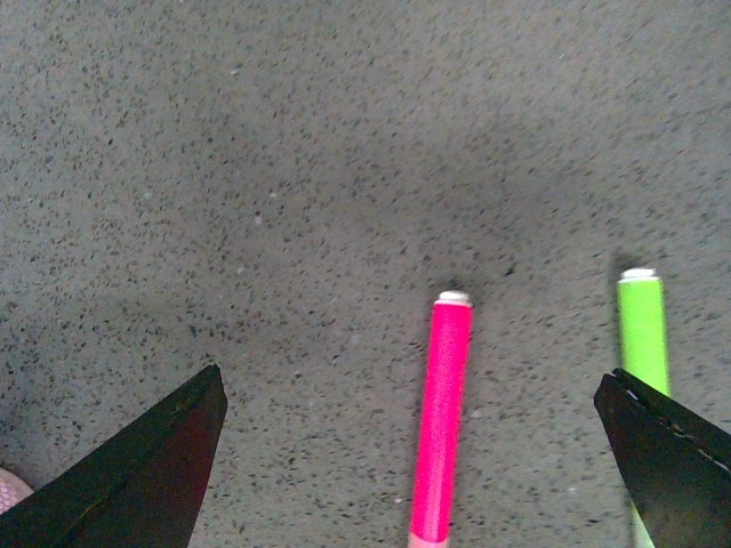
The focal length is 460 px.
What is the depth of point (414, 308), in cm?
18.8
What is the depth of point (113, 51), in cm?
21.2
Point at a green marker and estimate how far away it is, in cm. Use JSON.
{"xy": [643, 339], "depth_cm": 17.2}
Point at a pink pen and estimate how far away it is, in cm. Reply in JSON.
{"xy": [450, 319], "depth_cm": 17.8}
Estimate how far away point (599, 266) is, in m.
0.187
